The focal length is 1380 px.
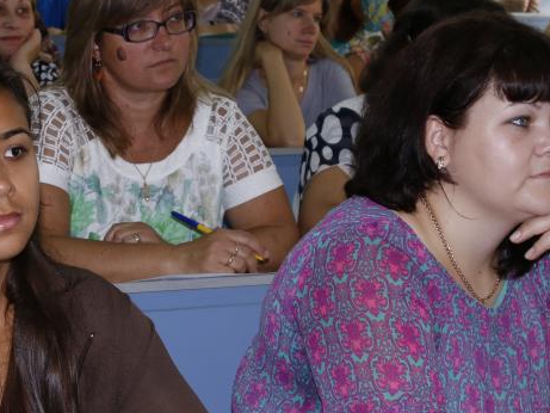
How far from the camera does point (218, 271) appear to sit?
2309mm

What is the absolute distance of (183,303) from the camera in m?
2.05

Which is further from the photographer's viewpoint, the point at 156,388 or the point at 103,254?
the point at 103,254

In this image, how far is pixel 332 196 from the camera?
9.11 feet

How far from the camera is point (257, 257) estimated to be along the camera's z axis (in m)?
2.36

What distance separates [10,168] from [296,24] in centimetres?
231

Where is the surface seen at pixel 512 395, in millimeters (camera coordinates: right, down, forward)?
(276, 220, 1631)

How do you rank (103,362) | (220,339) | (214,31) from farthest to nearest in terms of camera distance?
(214,31) > (220,339) > (103,362)

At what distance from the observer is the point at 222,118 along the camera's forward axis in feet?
8.74

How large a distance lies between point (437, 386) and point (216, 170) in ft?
3.96

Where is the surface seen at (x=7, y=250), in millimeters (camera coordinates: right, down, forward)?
(-312, 51, 1594)

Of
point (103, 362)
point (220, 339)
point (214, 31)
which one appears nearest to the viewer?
point (103, 362)

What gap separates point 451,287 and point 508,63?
0.87 ft

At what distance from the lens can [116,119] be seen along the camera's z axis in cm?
259

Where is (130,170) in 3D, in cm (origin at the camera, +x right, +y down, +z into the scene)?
(-27, -7, 258)

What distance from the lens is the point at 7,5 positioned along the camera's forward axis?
363 centimetres

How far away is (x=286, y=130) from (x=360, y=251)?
2321 mm

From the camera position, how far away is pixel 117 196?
2.57m

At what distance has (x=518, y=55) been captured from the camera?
5.26 feet

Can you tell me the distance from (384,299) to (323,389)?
0.38 feet

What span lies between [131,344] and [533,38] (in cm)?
60

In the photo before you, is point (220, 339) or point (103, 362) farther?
point (220, 339)
